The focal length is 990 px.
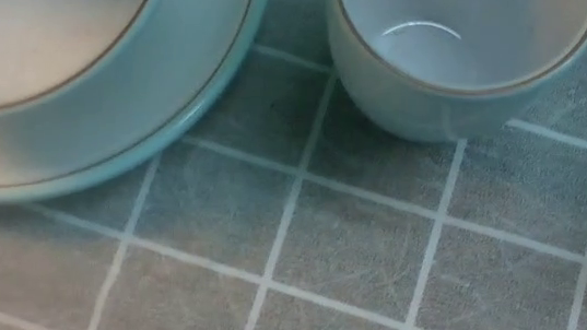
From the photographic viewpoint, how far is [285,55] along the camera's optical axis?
13.66 inches

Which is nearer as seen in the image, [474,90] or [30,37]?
[474,90]

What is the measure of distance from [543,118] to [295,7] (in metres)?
0.094

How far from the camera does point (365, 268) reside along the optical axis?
325mm

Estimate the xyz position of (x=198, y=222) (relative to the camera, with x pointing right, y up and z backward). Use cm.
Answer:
(-3.2, -1.9, -32.8)

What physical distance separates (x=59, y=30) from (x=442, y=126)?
0.428ft

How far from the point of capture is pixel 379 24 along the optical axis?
1.113 ft

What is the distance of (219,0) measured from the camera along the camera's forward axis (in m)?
0.334

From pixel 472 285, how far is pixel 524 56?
7.5cm

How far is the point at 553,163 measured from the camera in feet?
1.110

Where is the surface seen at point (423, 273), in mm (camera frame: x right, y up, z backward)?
(42, -36, -326)

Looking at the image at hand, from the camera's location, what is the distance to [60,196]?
0.329m

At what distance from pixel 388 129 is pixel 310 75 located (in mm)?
48

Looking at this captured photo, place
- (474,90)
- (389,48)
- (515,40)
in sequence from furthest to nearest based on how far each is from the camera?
(389,48)
(515,40)
(474,90)

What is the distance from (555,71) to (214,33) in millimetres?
117

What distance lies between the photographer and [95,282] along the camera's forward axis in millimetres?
320

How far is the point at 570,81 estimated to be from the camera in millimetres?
348

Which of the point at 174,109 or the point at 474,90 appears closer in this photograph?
the point at 474,90

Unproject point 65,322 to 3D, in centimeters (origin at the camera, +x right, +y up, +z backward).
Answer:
(-7.4, -5.1, -31.6)

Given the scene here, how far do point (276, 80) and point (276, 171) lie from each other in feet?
0.107

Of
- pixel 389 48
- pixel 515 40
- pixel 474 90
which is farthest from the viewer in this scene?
pixel 389 48

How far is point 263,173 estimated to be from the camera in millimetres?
334

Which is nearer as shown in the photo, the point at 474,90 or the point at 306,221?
the point at 474,90
